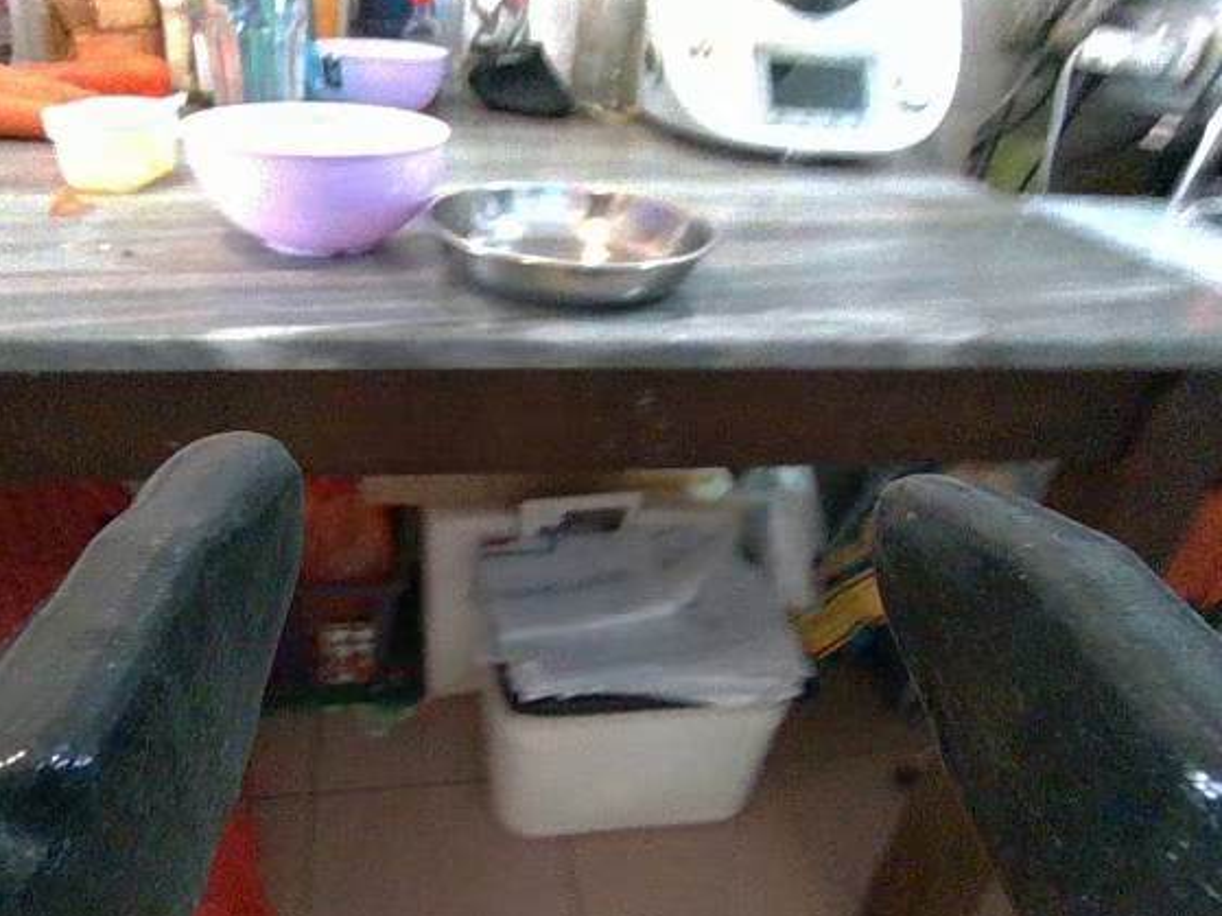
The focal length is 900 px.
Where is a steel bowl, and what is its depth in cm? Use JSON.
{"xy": [558, 243], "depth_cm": 50.8}
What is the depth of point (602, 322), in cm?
42.5
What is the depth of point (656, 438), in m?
0.447
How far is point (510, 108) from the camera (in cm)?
87.8
